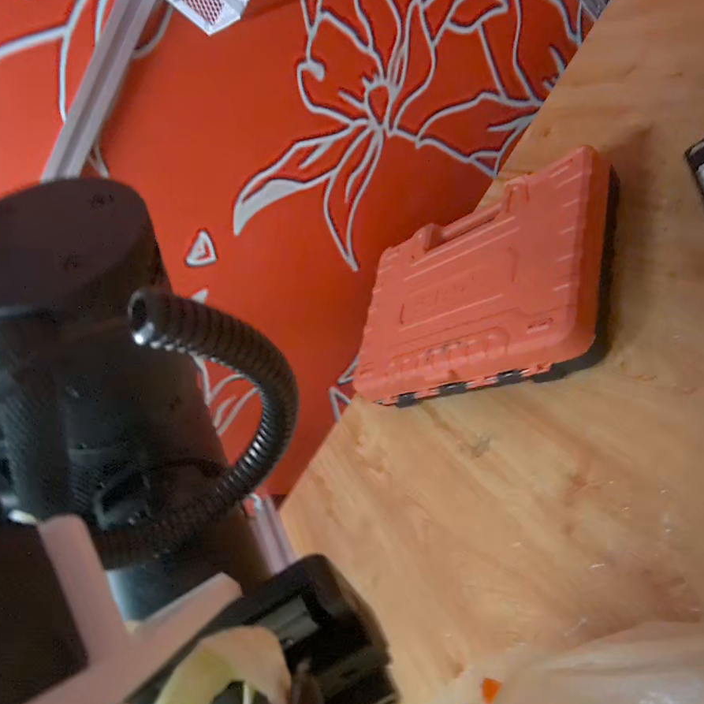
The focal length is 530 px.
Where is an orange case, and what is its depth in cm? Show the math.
Position in the image: (490, 295)
Edges: (358, 363), (609, 245)
Span in the image = √((609 − 358)² + (363 − 245)²) = 277 px
Real span ≈ 27.1 cm
Depth = focal length × real span ÷ span in the image = 530 × 27.1 ÷ 277 = 51.9 cm
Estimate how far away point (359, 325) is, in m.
0.736
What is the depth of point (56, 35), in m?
0.511
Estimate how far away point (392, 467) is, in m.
0.599
